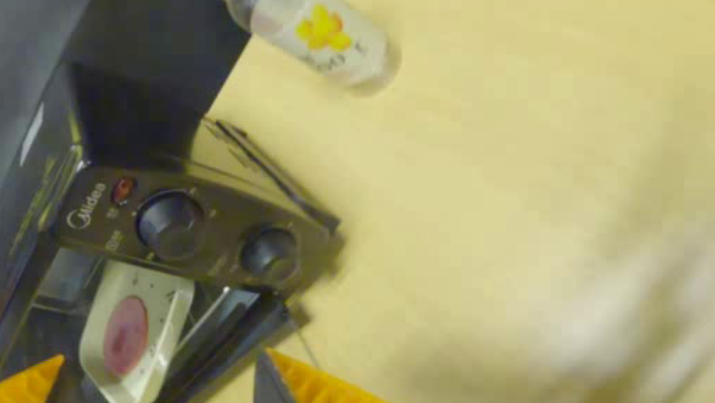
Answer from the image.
[request] Judging by depth only, is the spot at pixel x=276, y=149 nearer to the viewer than the spot at pixel x=99, y=379?
[reply] no
[request] the spot at pixel x=314, y=11 vs the spot at pixel x=130, y=257, which is further away
Answer in a sentence.
[reply] The spot at pixel x=314, y=11, it's more distant.
[request] Tell me the distance from the viewpoint to the spot at pixel x=211, y=159. Use millimeters. Tell me briefly.
[reply] Roughly 272 millimeters from the viewpoint.
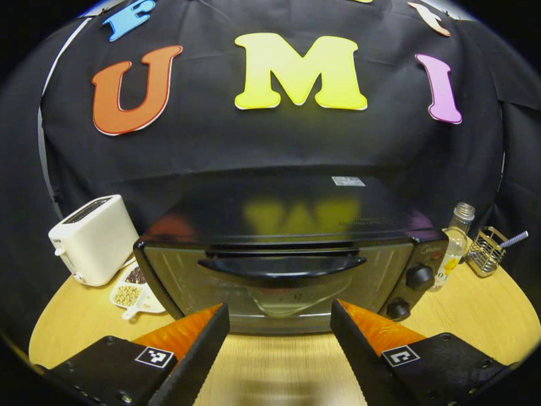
[request] Judging by depth only, is the spot at pixel x=339, y=103 nearer to the viewer than the spot at pixel x=308, y=370?
[reply] no
[request] the spot at pixel x=263, y=343 vs the spot at pixel x=351, y=315, which is further away
Answer in a sentence.
[reply] The spot at pixel x=263, y=343, it's more distant.
[request] Tell me the distance from the viewpoint to the spot at pixel x=316, y=300. Use millimeters. Tell me briefly.
[reply] Roughly 197 millimeters from the viewpoint.
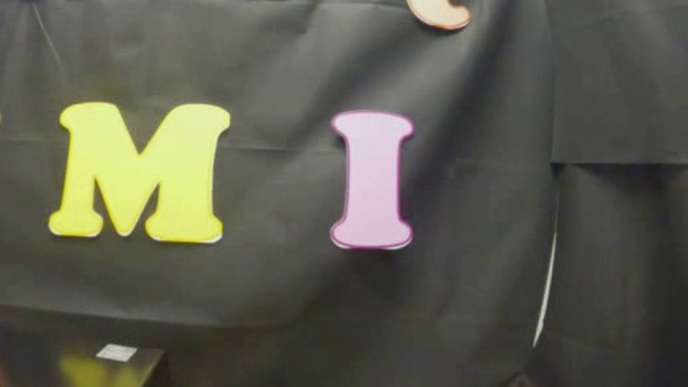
[request] Judging by depth only, is the spot at pixel x=485, y=105 nearer to the viewer than the spot at pixel x=196, y=354?
[reply] no
[request] Tell me the distance from the viewpoint to the spot at pixel x=148, y=144. Use millimeters. Tell me briefly.
[reply] Roughly 762 millimeters from the viewpoint.
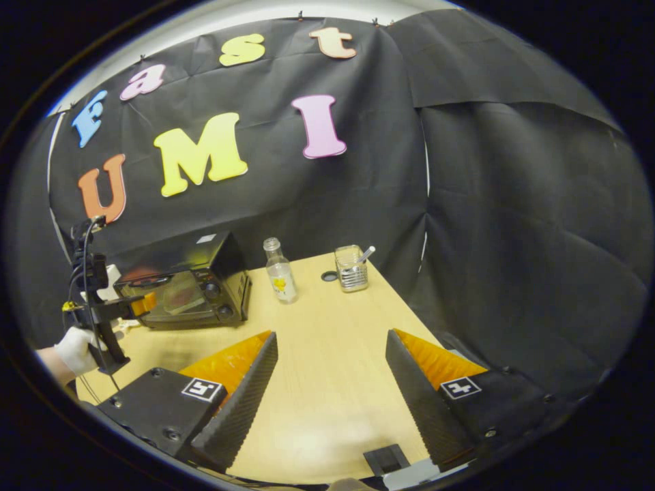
[request] Judging by depth only, is the spot at pixel x=475, y=224 nearer to the viewer than the spot at pixel x=284, y=284?
[reply] no
[request] Tell me the distance from the viewpoint to the spot at pixel x=342, y=142. Use millimeters. Tell me briefly.
[reply] Roughly 728 millimeters from the viewpoint.
